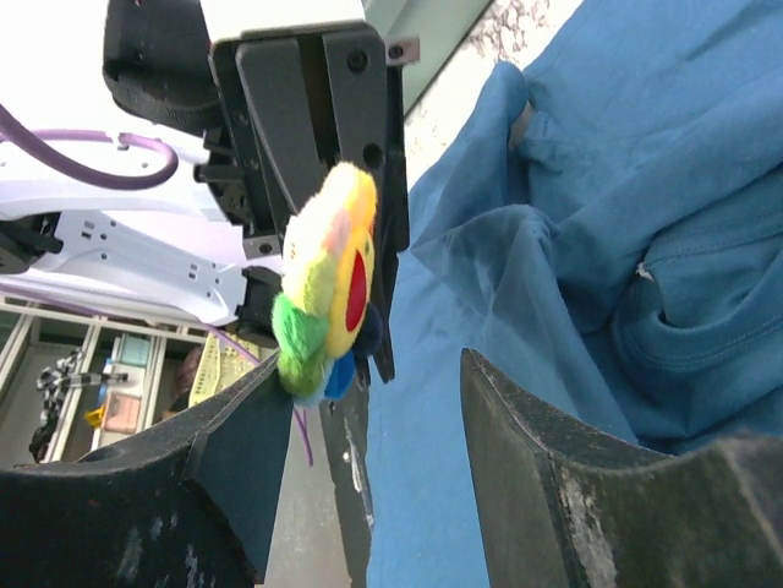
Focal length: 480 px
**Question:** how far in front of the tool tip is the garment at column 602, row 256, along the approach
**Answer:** Approx. 8.5 centimeters

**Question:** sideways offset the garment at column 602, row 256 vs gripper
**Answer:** Right 10.8 centimeters

